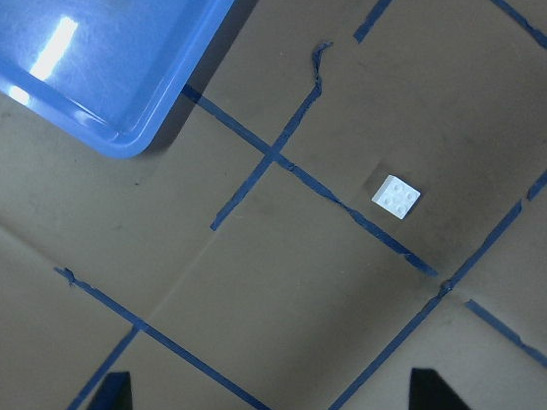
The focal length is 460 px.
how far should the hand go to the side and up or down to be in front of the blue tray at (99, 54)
146 mm left and 184 mm up.

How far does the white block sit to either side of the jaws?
148 mm right.

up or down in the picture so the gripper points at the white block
Up.

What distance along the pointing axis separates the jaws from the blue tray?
Approx. 314 mm.

